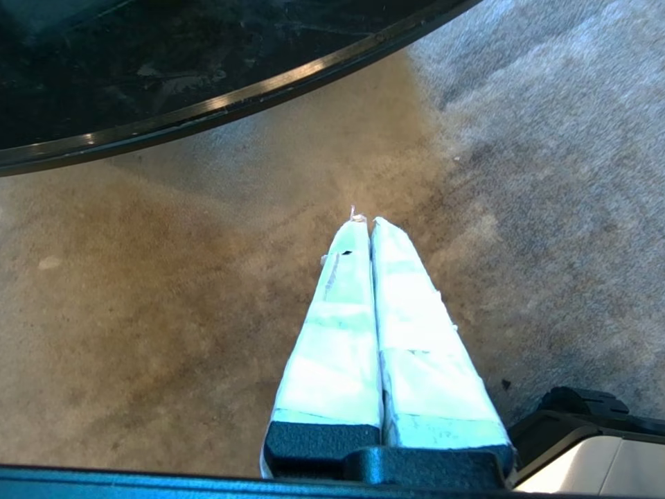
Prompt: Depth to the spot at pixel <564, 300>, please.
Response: roughly 61.8 centimeters

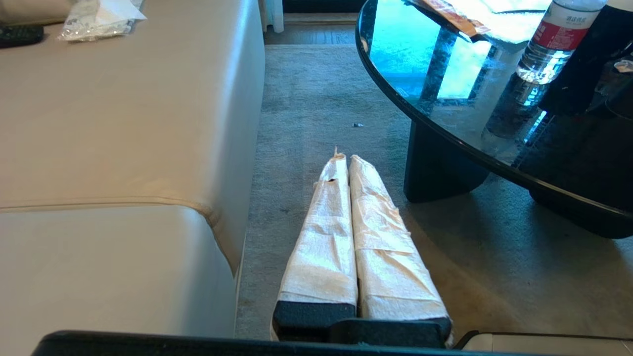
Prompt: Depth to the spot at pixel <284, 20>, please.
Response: roughly 168.2 centimeters

